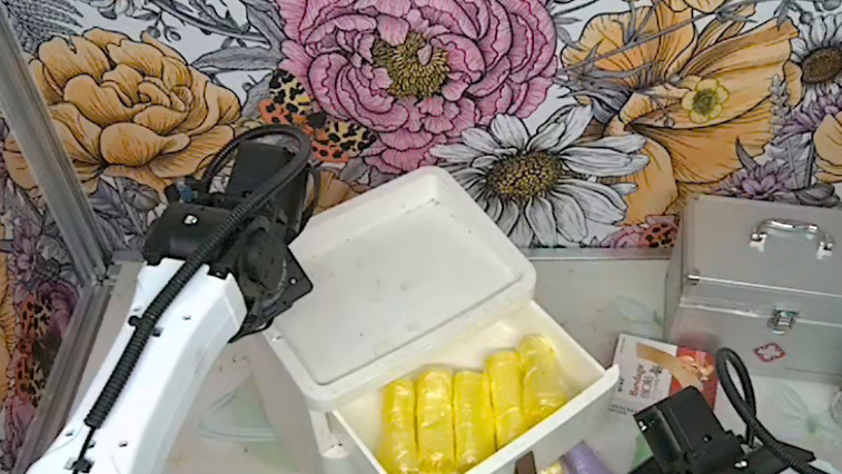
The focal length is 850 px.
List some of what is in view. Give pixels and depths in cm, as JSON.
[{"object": "silver aluminium case", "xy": [821, 285], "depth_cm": 100.3}]
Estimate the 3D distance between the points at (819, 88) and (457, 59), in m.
0.46
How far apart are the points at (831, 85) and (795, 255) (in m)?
0.23
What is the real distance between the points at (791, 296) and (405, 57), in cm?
54.8
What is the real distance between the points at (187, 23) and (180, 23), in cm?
0.8
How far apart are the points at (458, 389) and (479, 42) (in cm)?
43.9
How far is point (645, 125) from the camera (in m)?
1.11
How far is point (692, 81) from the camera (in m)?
1.06
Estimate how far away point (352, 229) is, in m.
0.91
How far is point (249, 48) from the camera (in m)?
1.02
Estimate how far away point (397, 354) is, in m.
0.81
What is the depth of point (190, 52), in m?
1.03
